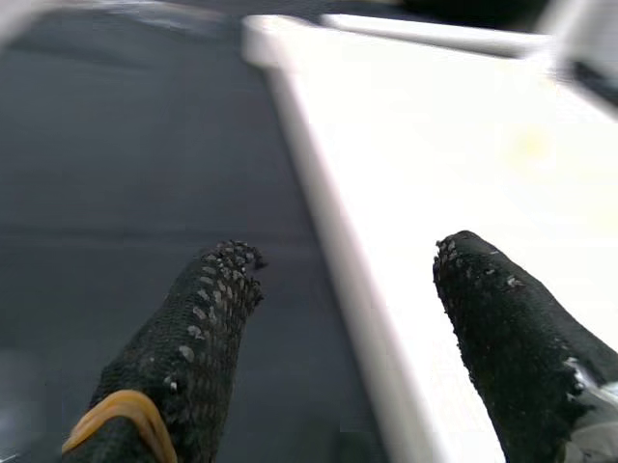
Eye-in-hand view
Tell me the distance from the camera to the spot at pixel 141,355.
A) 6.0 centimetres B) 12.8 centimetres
A
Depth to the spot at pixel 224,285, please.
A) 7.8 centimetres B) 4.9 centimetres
A
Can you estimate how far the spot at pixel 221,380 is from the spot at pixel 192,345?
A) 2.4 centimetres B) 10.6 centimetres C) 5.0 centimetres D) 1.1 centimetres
D
